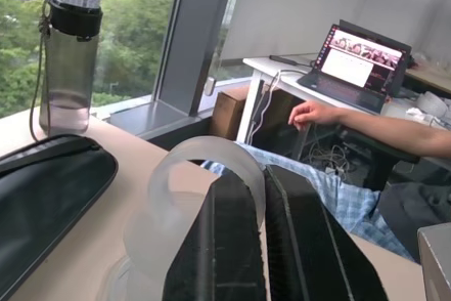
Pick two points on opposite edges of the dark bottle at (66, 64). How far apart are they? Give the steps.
Actual span ≈ 6.4 cm
Edges: (40, 61), (94, 68)
Apparent span = √((94 − 40)² + (68 − 61)²) = 54 px
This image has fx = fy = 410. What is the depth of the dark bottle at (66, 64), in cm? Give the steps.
Distance from the camera = focal length × actual span / apparent span = 410 × 6.4 / 54 = 48.6 cm
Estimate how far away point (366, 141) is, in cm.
100.6
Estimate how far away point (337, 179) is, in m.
0.984
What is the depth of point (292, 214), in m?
0.076
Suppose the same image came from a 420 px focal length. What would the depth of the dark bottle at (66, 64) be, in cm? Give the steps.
Distance from the camera = focal length × actual span / apparent span = 420 × 6.4 / 54 = 49.8 cm
